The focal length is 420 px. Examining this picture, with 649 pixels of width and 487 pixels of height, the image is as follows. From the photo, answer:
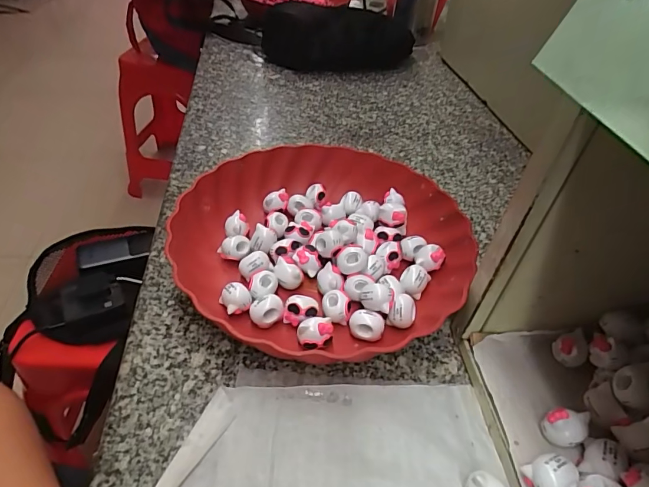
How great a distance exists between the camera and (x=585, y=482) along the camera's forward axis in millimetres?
231

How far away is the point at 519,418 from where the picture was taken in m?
0.266

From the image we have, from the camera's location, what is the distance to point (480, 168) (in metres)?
0.520

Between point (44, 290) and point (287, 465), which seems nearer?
point (287, 465)

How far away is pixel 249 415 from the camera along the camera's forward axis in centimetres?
26.9

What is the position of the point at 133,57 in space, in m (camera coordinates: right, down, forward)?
(-0.667, -0.650, 1.457)

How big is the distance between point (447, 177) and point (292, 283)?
0.851 feet

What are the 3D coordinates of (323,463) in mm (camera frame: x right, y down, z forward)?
(0, 131, 252)

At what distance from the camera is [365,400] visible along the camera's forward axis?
28.1cm

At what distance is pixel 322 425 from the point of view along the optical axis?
0.269 meters

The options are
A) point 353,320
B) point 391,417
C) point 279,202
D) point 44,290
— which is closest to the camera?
point 391,417

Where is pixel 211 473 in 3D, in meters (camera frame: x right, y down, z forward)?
(-0.066, 0.135, 0.246)

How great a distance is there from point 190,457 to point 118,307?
0.415m

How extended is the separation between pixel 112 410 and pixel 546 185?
29.1 centimetres

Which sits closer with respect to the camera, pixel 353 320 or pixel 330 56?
pixel 353 320

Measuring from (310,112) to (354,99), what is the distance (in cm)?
8.3

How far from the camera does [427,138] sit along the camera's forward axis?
568 millimetres

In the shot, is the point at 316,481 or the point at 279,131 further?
the point at 279,131

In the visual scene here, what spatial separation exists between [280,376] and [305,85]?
0.521 meters

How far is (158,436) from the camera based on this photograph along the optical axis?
26.0 cm

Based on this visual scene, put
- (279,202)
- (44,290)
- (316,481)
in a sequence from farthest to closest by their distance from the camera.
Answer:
(44,290) > (279,202) > (316,481)

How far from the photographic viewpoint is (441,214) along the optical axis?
0.390 metres

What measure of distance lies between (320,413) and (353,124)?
41.8cm
